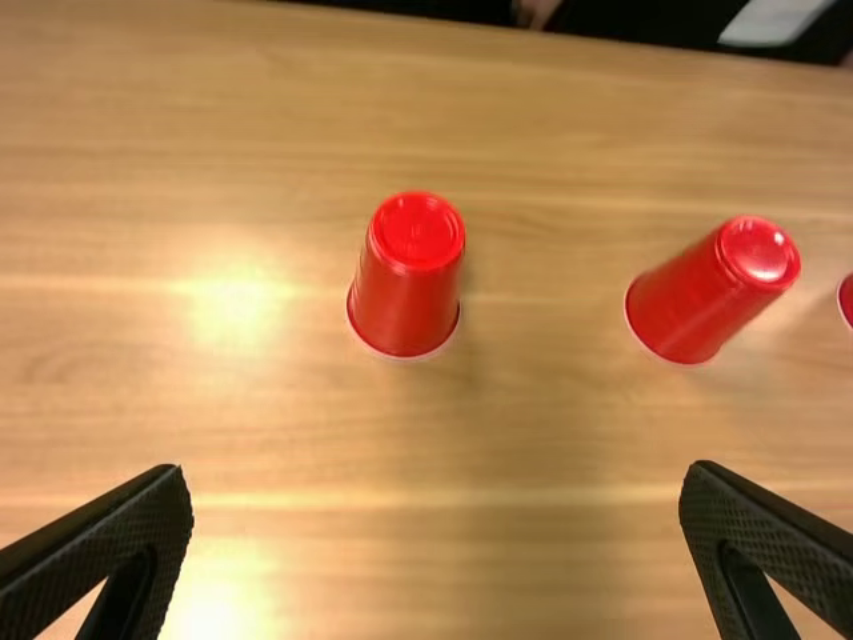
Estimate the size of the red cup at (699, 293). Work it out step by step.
Physical size ~ 13.2 cm
Endpoints: (645, 343), (776, 225)
Apparent size = sqrt((776 - 645)**2 + (343 - 225)**2) = 176 px
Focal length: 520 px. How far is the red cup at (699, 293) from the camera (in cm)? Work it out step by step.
Distance = focal length * physical size / apparent size = 520 * 13.2 / 176 = 39.0 cm
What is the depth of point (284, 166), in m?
0.48
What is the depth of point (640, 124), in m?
0.57
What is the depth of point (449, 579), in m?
0.35
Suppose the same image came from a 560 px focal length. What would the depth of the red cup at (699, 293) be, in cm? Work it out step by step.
Distance = focal length * physical size / apparent size = 560 * 13.2 / 176 = 42.0 cm
